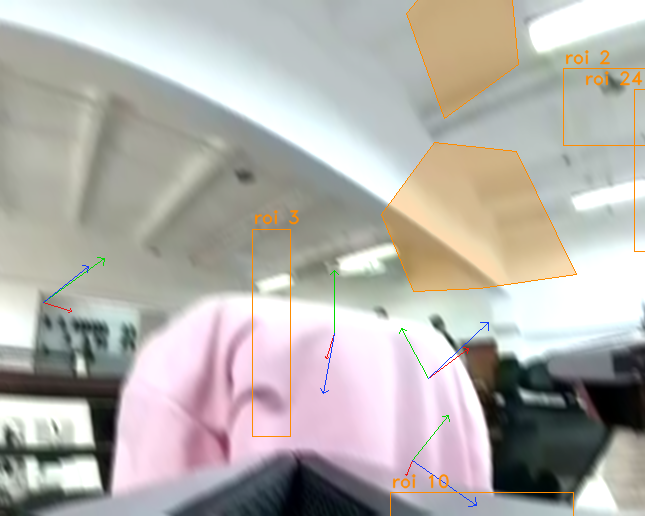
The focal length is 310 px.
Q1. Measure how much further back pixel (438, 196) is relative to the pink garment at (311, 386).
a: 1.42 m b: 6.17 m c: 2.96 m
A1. c

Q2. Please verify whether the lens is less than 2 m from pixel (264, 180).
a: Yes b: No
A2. b

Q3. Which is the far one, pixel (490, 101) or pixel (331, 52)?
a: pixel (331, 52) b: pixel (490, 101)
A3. b

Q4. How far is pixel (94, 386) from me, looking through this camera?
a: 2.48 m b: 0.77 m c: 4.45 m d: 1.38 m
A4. b

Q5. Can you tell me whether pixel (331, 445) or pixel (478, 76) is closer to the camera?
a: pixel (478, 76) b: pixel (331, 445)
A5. b

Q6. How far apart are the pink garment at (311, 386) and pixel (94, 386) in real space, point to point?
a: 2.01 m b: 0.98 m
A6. b

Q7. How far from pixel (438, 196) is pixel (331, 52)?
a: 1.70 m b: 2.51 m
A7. a

